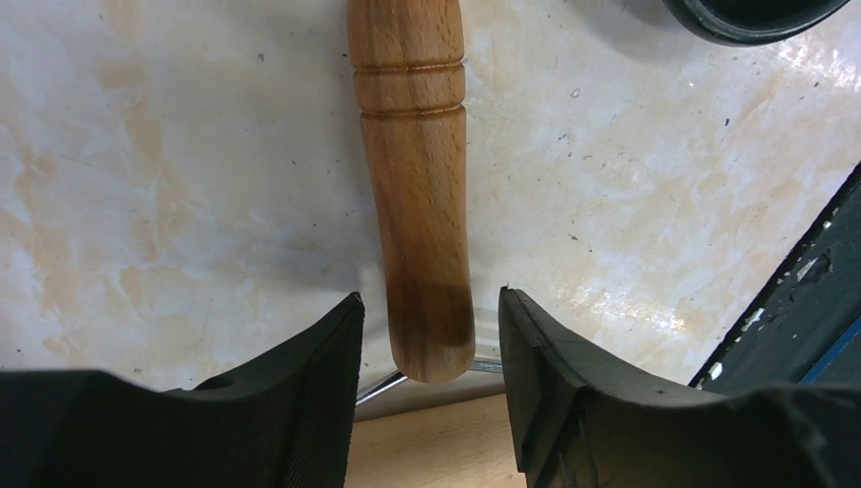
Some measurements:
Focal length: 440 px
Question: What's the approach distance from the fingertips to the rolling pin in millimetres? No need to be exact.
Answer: 19 millimetres

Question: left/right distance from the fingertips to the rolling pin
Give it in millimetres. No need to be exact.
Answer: 8 millimetres left

